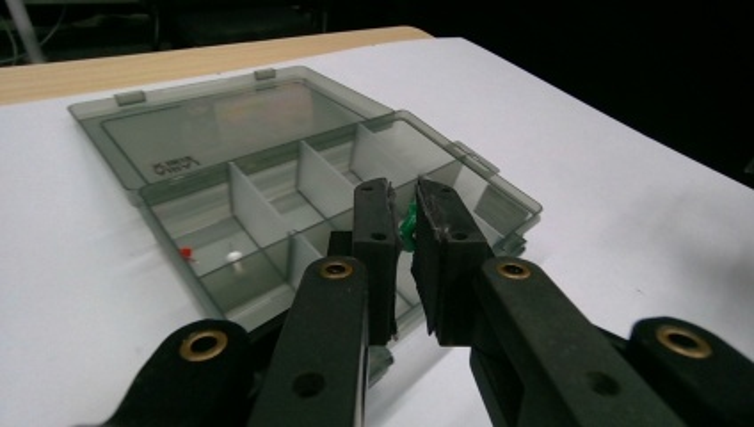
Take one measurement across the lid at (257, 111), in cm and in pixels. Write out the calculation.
True size: about 20.4 cm
Edge pixels: (98, 148), (351, 90)
Size in pixels = sqrt((351 - 98)^2 + (148 - 90)^2) = 260 px
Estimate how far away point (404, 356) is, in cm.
19.9
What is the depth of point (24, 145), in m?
0.249
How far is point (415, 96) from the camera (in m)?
0.412
